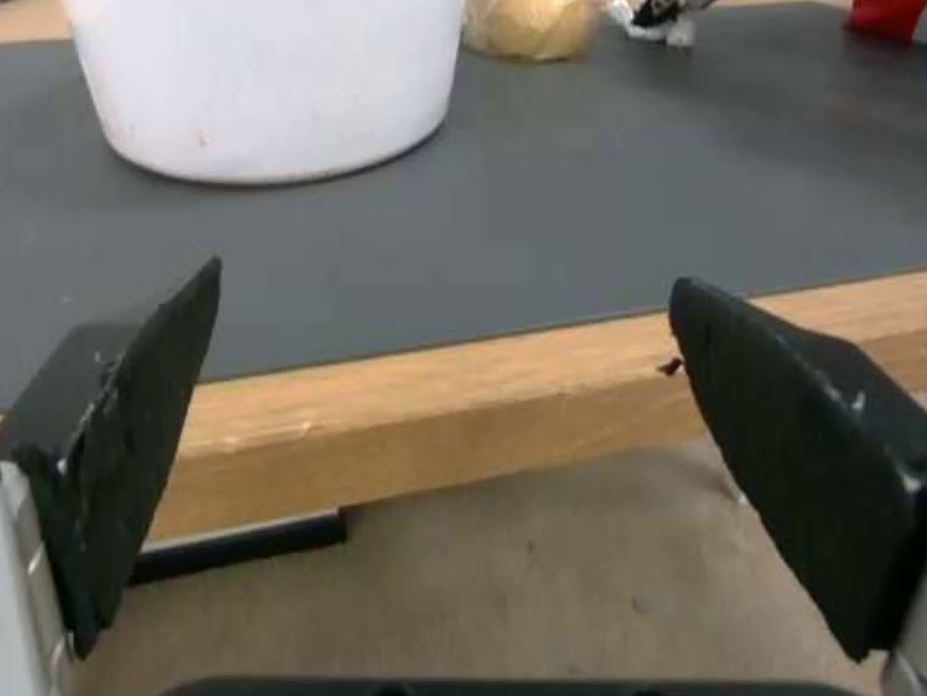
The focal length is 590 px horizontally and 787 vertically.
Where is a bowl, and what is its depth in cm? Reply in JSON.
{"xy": [260, 16], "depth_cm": 21.7}
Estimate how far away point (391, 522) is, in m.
1.14
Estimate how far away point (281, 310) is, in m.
0.19
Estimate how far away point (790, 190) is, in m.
0.26
